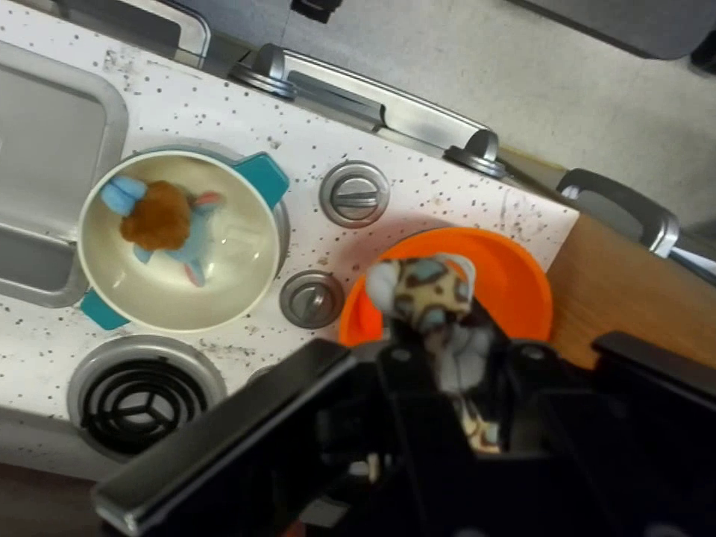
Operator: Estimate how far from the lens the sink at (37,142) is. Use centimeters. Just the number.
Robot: 42.3
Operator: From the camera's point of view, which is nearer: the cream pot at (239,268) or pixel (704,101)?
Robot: cream pot at (239,268)
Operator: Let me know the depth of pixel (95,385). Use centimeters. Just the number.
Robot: 45.0
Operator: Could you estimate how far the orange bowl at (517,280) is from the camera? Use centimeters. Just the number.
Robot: 41.6
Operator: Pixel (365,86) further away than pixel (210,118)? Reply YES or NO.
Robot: YES
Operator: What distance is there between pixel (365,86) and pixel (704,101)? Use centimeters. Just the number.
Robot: 82.7
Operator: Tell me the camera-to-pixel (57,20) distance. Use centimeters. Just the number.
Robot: 35.1
